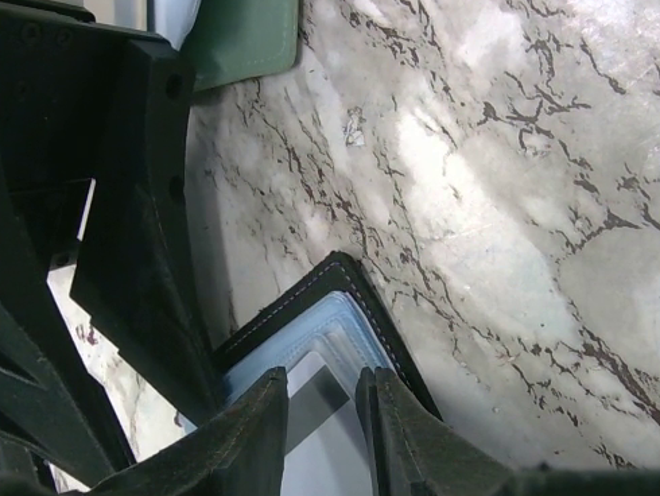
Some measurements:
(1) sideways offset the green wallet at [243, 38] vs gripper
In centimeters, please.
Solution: 3.0 cm to the left
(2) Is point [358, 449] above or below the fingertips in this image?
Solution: below
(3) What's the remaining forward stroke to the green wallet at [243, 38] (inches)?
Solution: approximately 4.0 in
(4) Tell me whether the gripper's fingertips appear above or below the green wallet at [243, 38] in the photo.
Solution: below
